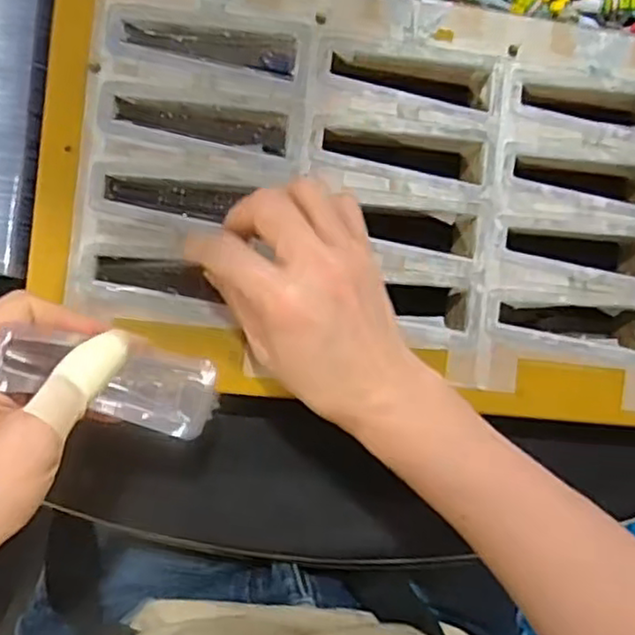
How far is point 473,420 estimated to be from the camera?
1.125ft

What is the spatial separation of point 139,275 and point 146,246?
0.63 inches

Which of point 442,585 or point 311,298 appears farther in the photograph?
point 442,585

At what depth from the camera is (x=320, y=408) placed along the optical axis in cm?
33.8

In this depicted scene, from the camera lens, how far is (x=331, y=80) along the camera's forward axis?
0.387m

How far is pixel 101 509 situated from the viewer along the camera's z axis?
0.402 meters

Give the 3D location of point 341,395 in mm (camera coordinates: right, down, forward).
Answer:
(11, 36, 332)

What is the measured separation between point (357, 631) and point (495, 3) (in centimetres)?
37.2

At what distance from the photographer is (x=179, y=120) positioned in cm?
37.7

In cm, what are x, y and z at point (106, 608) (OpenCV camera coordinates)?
(-13.7, 18.8, 45.0)

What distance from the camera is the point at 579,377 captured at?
1.372ft

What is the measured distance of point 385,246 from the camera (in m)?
0.394

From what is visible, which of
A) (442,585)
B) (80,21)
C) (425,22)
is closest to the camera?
(80,21)

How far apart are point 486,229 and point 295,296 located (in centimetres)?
14.8

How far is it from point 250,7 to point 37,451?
0.255m

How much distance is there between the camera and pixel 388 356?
0.331 meters

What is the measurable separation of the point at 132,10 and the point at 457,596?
43.8cm

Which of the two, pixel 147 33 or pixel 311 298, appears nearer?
pixel 311 298

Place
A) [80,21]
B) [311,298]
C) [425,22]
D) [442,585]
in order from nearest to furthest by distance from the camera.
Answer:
[311,298]
[80,21]
[425,22]
[442,585]

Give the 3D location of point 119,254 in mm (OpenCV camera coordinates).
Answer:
(-104, -33, 363)

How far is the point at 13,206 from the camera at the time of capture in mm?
361

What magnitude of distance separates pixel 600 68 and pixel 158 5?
25.6 centimetres

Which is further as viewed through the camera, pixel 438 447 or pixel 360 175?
pixel 360 175
